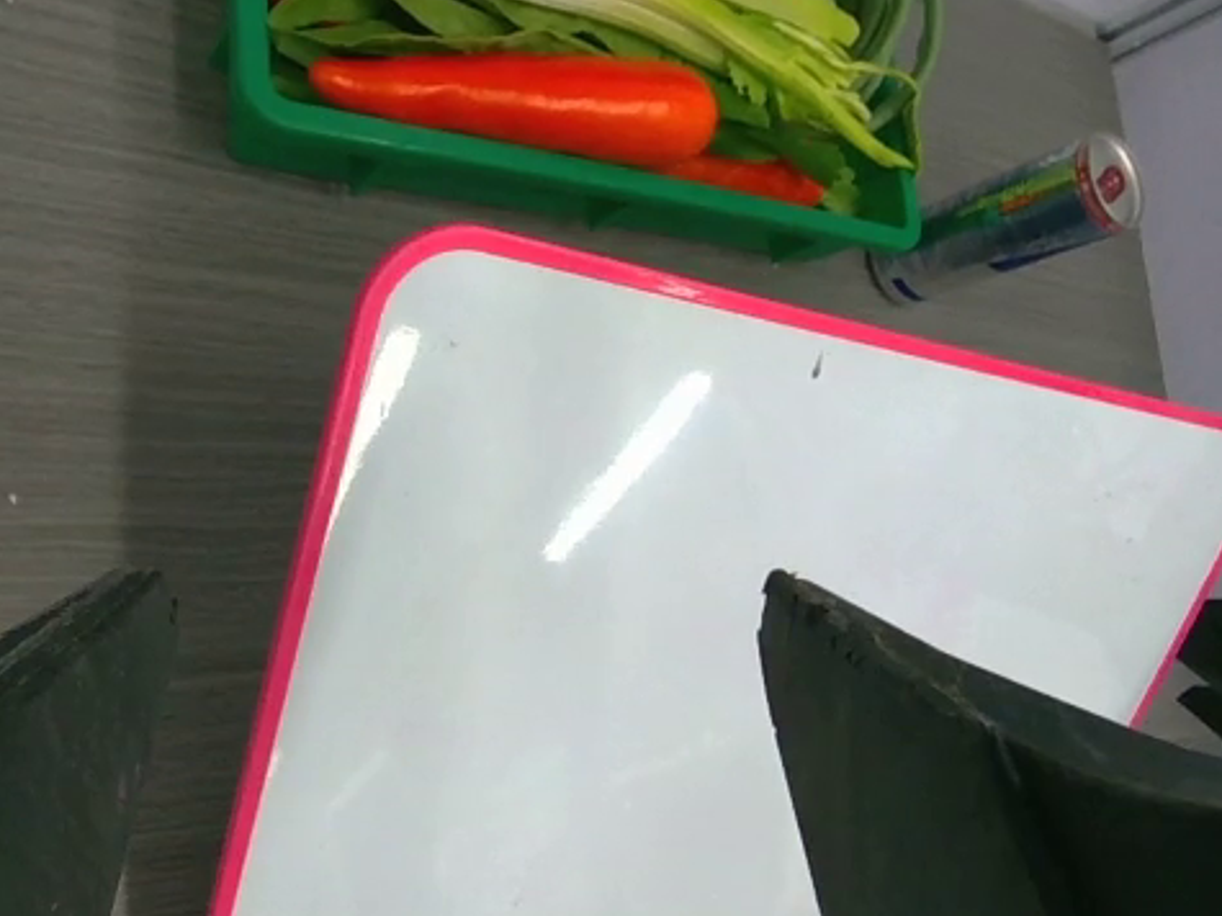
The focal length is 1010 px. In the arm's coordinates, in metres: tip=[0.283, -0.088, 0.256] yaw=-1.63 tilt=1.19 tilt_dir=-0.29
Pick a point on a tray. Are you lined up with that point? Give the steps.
Tray: at (433, 150)
Where the gripper would land, going straight down: (121, 662)
Offset right in the picture: about 0.084 m
Offset up in the picture: about 0.189 m
Picture right, in the arm's axes = (cos(yaw), sin(yaw)) = (cos(-1.63), sin(-1.63)) = (-0.059, -0.998)
Picture up, in the arm's axes = (-sin(yaw), cos(yaw)) = (0.998, -0.059)
Move = offset right * picture right + offset up * picture up = 0.084 * (-0.059, -0.998) + 0.189 * (0.998, -0.059) = (0.184, -0.095) m
New position = tip + move = (0.283, -0.088) + (0.184, -0.095) = (0.467, -0.183) m
Distance to move = sqrt(0.184^2 + (-0.095)^2) = 0.207 m
Lined up (within 0.02 m)? 0.207 >= 0.02, so no
